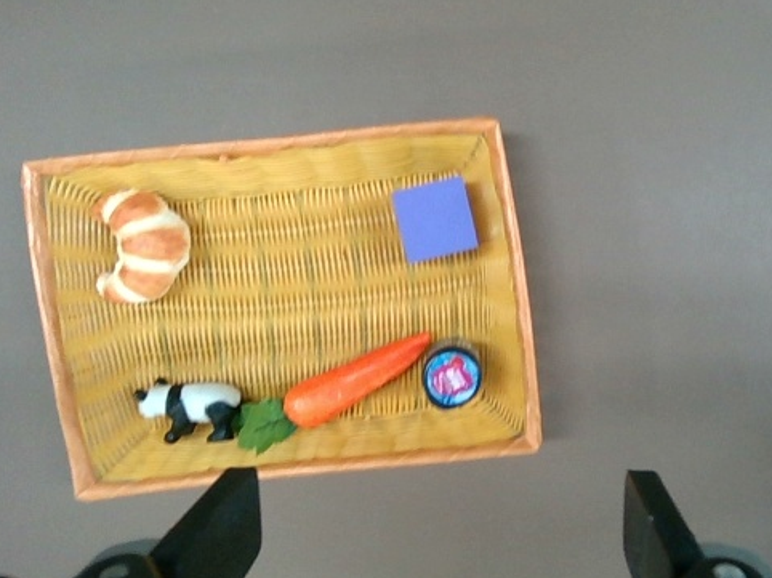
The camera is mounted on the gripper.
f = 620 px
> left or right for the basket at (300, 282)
left
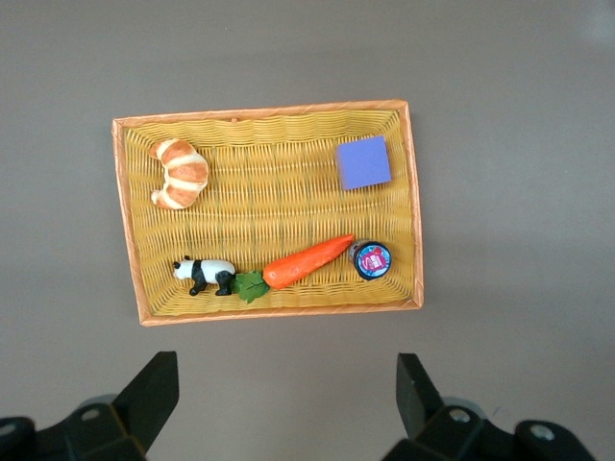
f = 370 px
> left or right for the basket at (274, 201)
left
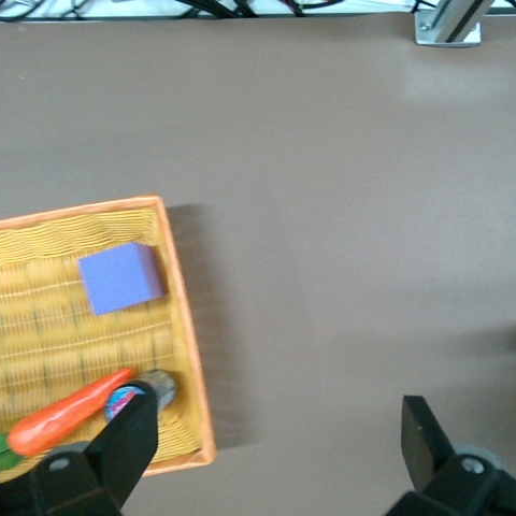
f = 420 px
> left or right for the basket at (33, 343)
left
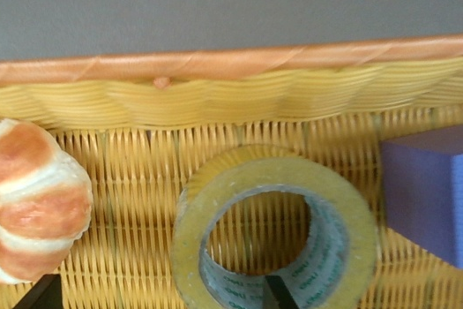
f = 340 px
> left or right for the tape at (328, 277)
right
